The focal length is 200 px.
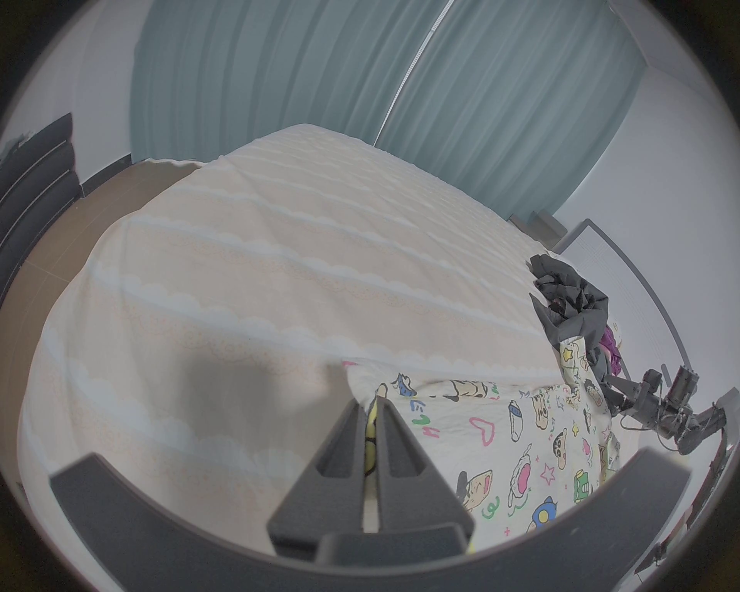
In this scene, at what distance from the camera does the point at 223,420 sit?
8.0 cm

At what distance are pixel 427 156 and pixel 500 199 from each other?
0.708 metres

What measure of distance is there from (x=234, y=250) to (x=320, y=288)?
0.085 metres

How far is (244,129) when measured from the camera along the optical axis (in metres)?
0.834

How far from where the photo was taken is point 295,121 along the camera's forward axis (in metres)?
0.843

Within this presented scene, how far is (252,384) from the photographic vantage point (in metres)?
0.099

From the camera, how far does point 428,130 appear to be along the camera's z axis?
0.908 m

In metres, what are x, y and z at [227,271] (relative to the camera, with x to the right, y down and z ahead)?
(-0.111, -0.019, 0.137)

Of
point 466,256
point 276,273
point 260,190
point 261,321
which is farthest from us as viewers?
point 466,256

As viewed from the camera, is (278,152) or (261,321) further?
(278,152)

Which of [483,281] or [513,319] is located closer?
[513,319]

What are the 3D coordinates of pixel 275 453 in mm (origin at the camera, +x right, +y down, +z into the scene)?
(-48, 82, 81)

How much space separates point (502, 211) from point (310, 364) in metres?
1.835

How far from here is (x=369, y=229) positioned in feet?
0.834

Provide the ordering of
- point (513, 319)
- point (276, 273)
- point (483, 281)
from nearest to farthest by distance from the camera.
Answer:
point (276, 273) < point (513, 319) < point (483, 281)

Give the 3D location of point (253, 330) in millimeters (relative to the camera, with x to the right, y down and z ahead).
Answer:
(-76, 23, 118)

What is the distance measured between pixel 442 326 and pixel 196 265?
0.227 m

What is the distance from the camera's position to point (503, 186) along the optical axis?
118.8 centimetres

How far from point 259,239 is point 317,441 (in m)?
0.171

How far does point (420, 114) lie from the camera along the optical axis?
84.0 cm

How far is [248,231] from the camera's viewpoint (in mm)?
171

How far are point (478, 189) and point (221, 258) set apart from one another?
1.567 meters

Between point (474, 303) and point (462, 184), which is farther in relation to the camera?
point (462, 184)
